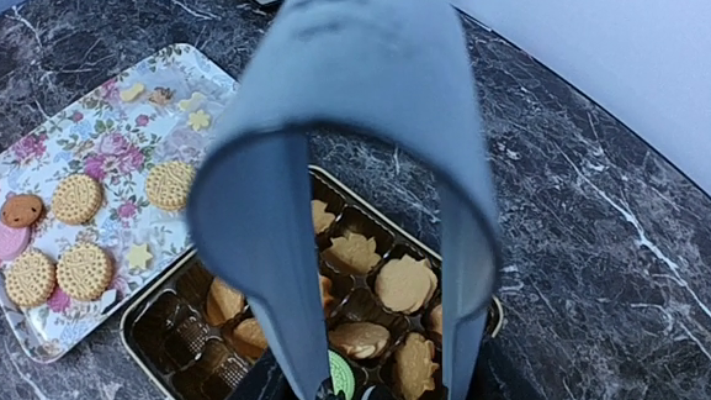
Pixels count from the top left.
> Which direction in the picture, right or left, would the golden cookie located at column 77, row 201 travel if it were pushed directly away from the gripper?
left
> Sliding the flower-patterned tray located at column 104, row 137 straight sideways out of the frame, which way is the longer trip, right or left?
right
